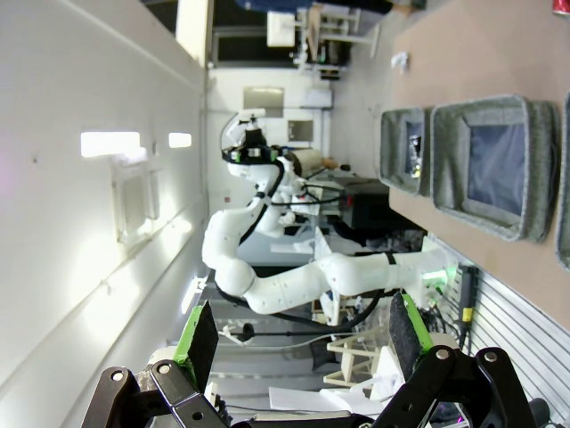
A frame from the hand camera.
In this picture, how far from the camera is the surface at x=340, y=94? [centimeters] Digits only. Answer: 551.8
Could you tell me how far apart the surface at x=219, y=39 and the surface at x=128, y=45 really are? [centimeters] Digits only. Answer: 378.1
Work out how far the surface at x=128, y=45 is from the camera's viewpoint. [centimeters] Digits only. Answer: 274.1
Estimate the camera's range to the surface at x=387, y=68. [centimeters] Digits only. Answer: 321.0
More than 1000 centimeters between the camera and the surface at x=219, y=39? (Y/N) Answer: N.
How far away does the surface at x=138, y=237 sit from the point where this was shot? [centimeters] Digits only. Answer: 317.2
